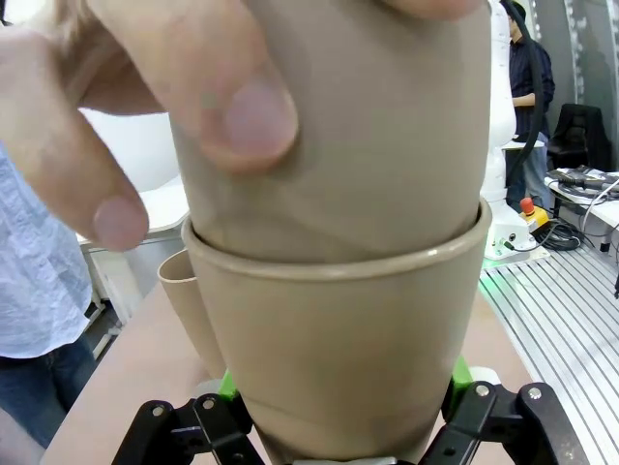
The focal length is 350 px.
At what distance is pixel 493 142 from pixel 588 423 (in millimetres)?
592

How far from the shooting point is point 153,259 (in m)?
2.010

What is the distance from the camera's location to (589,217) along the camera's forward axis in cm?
78.4

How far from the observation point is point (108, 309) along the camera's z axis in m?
2.374

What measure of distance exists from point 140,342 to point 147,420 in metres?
0.499

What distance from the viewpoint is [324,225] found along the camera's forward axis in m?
0.064

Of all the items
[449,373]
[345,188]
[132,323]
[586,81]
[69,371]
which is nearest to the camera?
[345,188]

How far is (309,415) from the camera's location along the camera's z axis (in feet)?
0.271

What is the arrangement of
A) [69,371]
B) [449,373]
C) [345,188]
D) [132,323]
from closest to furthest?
[345,188]
[449,373]
[132,323]
[69,371]

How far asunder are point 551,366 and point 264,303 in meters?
0.623

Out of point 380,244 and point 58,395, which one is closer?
point 380,244

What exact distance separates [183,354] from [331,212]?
48.8cm

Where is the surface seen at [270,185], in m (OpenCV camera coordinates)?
(-0.007, -0.009, 0.060)

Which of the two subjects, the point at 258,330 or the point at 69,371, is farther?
the point at 69,371

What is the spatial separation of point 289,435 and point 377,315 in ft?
0.164

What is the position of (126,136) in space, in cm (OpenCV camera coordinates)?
(-119.0, -66.4, 199.4)

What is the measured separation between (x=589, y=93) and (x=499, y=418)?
3.577 metres

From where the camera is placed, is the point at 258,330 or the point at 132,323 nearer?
the point at 258,330

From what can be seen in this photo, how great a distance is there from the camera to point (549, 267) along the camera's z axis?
73.3cm

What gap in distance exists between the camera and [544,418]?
7.1 cm

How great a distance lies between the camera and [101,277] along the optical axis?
1.942 m

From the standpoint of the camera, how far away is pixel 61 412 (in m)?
0.602

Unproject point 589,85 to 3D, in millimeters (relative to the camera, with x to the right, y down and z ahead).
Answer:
(2530, -1387, 2231)
